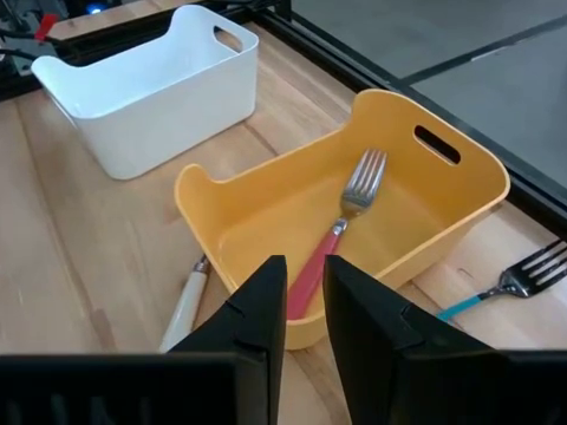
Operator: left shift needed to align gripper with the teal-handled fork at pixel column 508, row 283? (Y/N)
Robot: N
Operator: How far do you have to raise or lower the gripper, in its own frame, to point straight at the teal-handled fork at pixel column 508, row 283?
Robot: down 9.4 cm
